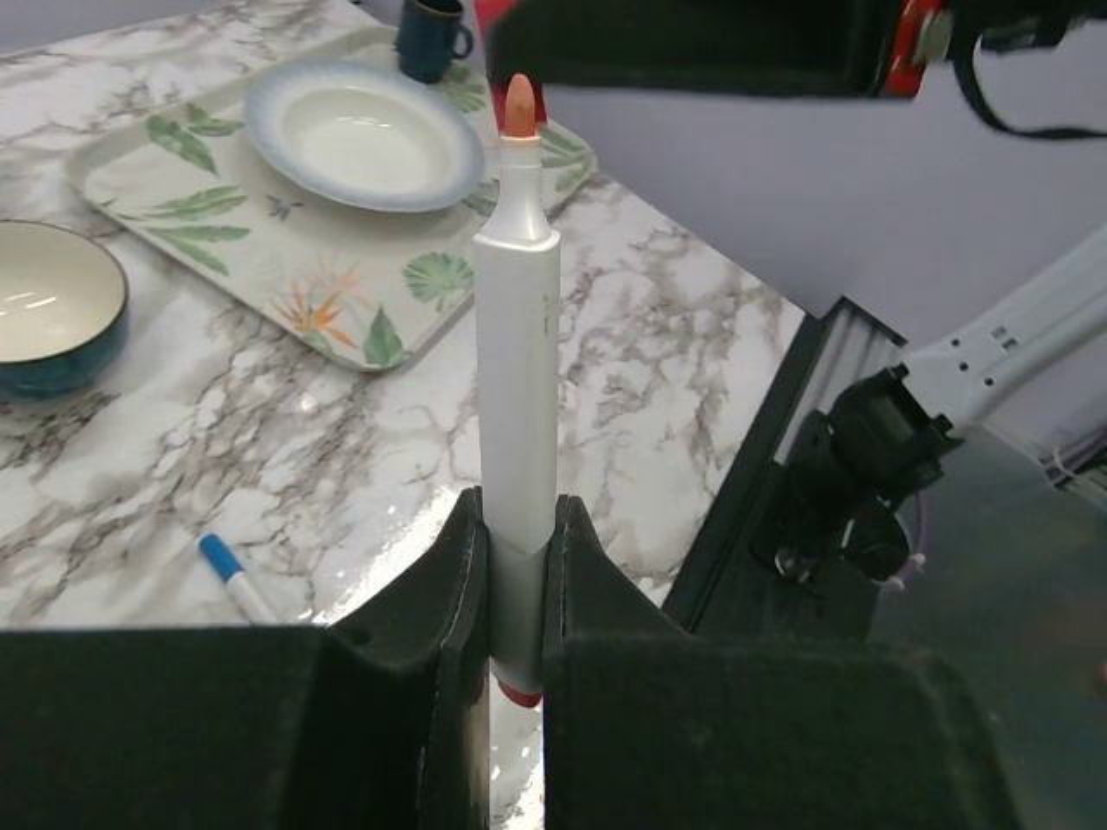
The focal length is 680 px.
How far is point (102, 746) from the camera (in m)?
0.031
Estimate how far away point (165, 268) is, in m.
0.501
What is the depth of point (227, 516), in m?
0.415
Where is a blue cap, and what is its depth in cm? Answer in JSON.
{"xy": [213, 549], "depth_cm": 39.5}
